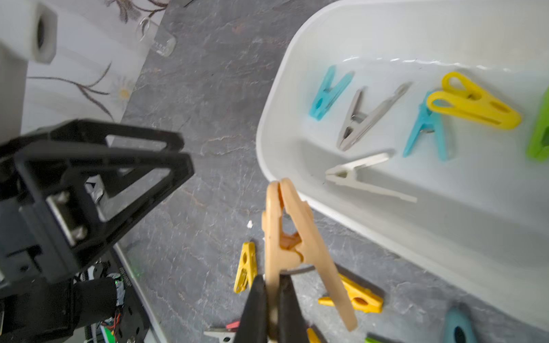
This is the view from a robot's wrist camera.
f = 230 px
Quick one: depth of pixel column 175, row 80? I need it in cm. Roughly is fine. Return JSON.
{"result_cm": 44}
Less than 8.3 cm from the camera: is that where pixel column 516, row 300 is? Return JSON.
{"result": false}
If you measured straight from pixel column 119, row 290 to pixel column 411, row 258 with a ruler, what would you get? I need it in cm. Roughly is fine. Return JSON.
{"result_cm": 45}
